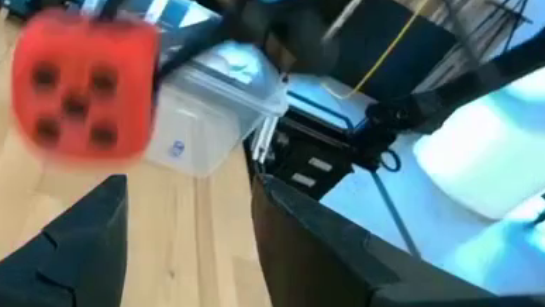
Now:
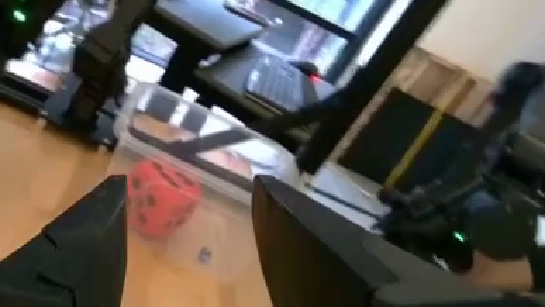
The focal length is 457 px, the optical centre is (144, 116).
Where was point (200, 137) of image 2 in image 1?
[178, 29]
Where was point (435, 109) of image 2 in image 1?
[412, 12]
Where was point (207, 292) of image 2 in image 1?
[181, 184]
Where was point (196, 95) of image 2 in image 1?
out of view
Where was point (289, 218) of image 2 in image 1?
on the gripper
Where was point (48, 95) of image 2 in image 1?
out of view
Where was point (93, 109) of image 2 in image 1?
out of view
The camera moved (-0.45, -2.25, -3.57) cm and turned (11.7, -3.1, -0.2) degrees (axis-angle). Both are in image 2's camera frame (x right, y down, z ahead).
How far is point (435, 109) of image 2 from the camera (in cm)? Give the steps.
Match in image 1: (412, 12)
Lens distortion: small
Corrected for the turn = (412, 12) rotated by (-11.7, 3.1, 0.2) degrees = (439, 106)
Shift in x = 439 − 435 = 4 px, too small to triangulate
Estimated depth ≈ 340.7 cm
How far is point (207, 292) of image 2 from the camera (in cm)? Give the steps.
Match in image 1: (181, 184)
Lens distortion: small
Corrected for the turn = (181, 184) rotated by (-11.7, 3.1, 0.2) degrees = (208, 285)
Shift in y = 285 − 292 = -7 px, too small to triangulate
Estimated depth ≈ 58.7 cm
